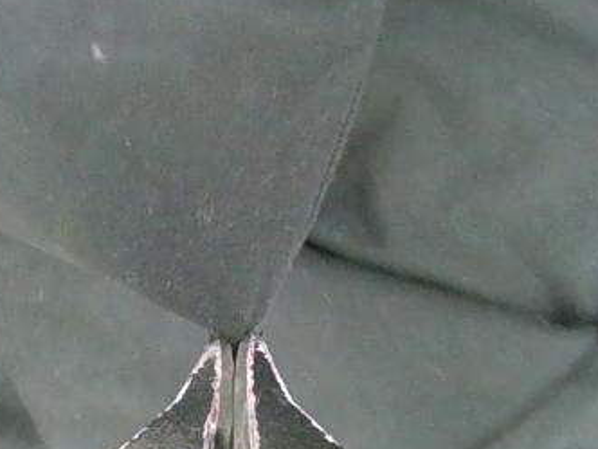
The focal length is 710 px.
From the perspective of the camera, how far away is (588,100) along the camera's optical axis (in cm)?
23.9

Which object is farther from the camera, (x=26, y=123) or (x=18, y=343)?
(x=18, y=343)

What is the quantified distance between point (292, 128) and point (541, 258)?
99 millimetres

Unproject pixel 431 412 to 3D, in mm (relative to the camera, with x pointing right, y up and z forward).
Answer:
(48, -68, 257)

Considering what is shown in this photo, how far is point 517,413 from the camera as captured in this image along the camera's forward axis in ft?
0.839

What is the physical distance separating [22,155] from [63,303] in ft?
0.213

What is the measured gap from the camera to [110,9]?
0.729ft

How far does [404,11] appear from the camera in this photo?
23.3 centimetres

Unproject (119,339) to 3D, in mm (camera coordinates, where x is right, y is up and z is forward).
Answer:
(-71, -46, 273)

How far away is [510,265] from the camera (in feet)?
0.823

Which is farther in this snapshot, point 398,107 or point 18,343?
point 18,343

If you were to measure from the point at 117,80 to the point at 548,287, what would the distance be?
16.2 cm

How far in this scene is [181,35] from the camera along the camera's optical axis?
0.220 m

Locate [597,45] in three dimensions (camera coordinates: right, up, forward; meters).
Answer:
(0.094, 0.056, 0.234)

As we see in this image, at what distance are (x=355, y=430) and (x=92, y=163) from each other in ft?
0.439

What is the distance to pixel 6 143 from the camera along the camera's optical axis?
0.235 meters

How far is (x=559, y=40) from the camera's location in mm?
234

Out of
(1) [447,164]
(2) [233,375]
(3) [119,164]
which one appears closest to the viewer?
(2) [233,375]

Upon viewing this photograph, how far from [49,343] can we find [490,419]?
169 millimetres

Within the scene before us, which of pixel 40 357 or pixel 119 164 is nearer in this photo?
pixel 119 164

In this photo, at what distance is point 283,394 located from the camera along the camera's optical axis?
109 mm

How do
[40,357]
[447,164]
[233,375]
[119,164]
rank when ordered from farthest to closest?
[40,357] → [447,164] → [119,164] → [233,375]

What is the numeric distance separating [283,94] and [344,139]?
0.084 ft
